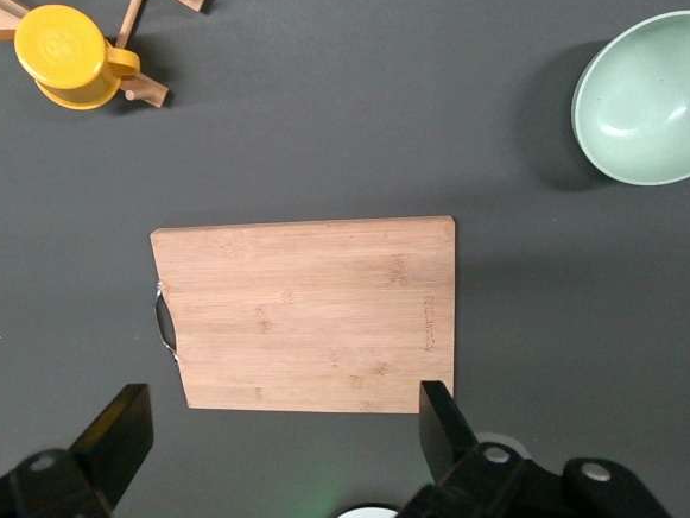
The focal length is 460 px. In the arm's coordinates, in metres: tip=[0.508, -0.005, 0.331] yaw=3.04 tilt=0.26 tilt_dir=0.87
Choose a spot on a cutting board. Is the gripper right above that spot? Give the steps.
Cutting board: pixel (318, 315)
Where the gripper would land: (354, 200)
Offset right in the picture: about -0.038 m
Offset up in the picture: about -0.131 m
Picture right, in the arm's axes = (cos(yaw), sin(yaw)) = (cos(3.04), sin(3.04)) = (-0.995, 0.101)
Picture up, in the arm's axes = (-sin(yaw), cos(yaw)) = (-0.101, -0.995)
Move = offset right * picture right + offset up * picture up = -0.038 * (-0.995, 0.101) + (-0.131) * (-0.101, -0.995) = (0.051, 0.127) m
Target = tip + move = (0.508, -0.005) + (0.051, 0.127) = (0.559, 0.122) m
Distance to move = sqrt(0.051^2 + 0.127^2) = 0.137 m
Lined up (within 0.02 m)? 0.137 >= 0.02, so no
